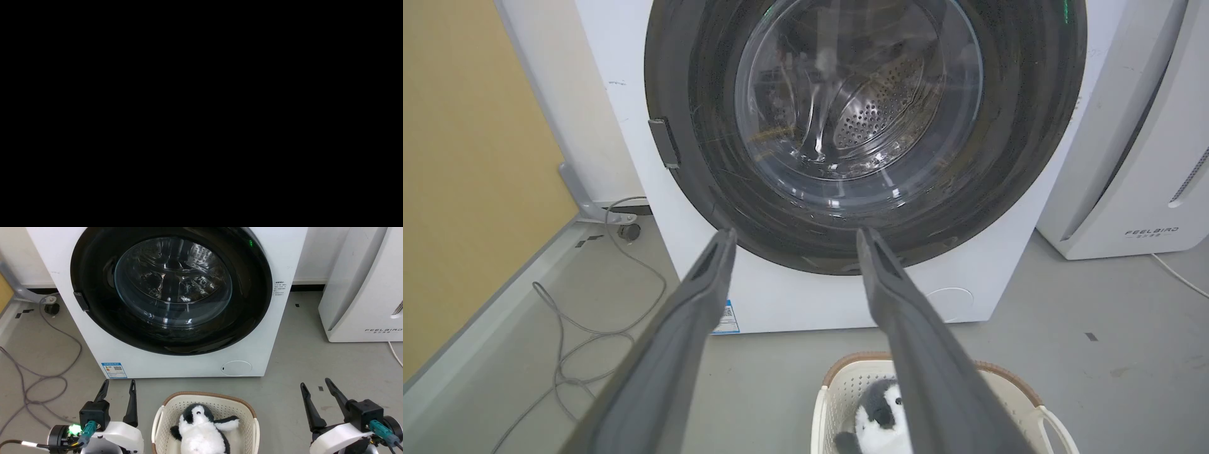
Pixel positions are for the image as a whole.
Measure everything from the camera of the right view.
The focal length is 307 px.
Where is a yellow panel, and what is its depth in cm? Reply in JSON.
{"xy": [467, 157], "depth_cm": 65.5}
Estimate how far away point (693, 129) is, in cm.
36.6
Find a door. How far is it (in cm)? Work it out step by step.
Location: (706, 170)
Edge pixels: (653, 137), (1060, 137)
Apparent size = 1060 − 653 = 407 px
Physical size ≈ 48.2 cm
Depth = focal length × physical size / apparent size = 307 × 48.2 / 407 = 36.4 cm
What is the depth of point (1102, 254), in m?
0.76
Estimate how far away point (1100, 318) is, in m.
0.64
